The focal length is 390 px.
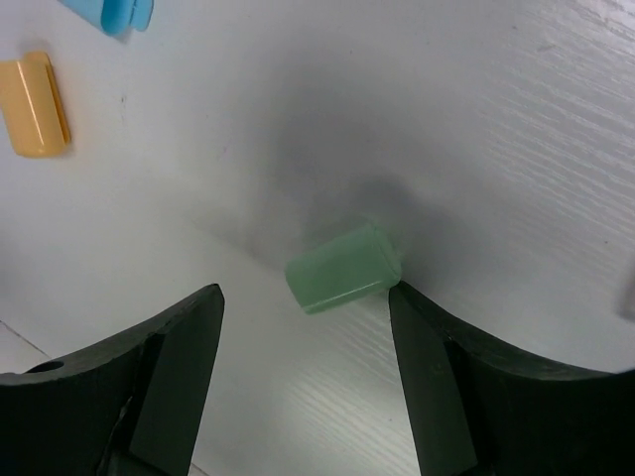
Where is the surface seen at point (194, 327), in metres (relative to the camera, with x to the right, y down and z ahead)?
(-0.037, 0.026, 0.115)

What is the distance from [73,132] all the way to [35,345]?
162mm

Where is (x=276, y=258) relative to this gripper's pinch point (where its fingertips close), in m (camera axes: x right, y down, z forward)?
(-0.013, -0.012, 0.015)

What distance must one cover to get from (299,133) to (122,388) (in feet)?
0.327

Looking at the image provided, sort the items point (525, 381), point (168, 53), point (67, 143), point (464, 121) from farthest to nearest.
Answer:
point (67, 143)
point (168, 53)
point (464, 121)
point (525, 381)

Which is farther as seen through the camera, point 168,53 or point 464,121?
point 168,53

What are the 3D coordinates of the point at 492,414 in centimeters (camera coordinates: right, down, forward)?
(2.7, 2.7, 6.1)

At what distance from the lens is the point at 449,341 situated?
88 millimetres

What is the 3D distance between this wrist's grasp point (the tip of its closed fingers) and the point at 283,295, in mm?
23

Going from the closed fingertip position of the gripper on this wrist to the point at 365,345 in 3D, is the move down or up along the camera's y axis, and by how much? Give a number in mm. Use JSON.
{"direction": "down", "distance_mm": 25}

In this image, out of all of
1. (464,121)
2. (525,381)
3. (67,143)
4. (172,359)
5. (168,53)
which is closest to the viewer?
(525,381)

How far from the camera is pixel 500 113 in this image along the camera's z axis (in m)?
0.117

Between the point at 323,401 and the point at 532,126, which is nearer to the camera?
the point at 532,126

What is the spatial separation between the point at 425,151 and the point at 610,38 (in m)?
0.055

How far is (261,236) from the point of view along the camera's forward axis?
0.163 metres

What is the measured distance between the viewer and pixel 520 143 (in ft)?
0.387

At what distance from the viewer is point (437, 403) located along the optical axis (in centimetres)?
9.1

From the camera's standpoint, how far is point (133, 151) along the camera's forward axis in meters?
0.171

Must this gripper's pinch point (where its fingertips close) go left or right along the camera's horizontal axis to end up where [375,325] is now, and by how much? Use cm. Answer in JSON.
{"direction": "right", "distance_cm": 2.8}

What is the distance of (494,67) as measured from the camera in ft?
0.373

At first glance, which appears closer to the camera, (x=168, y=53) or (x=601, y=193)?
(x=601, y=193)

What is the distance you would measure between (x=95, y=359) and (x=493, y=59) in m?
0.127

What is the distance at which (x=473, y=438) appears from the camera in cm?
6.9

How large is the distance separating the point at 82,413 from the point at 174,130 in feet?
0.407

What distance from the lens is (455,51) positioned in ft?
0.379

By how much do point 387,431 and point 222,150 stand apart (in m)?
0.142

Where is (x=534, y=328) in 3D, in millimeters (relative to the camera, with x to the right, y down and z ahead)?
(75, 31, 136)
